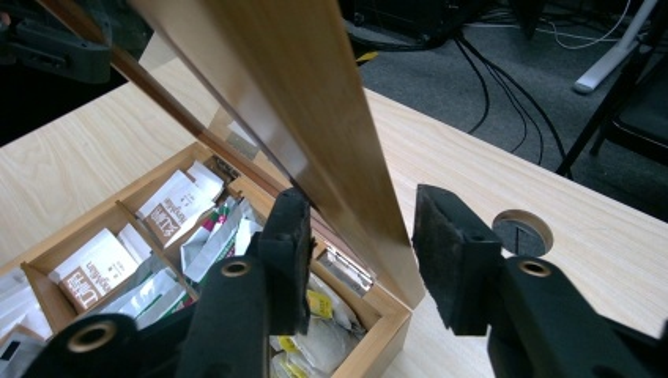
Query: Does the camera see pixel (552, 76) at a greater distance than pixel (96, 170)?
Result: yes
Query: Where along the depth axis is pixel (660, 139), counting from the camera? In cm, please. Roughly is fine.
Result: 65
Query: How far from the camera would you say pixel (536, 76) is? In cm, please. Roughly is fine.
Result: 146
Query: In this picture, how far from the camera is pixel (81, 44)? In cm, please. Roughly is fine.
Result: 19
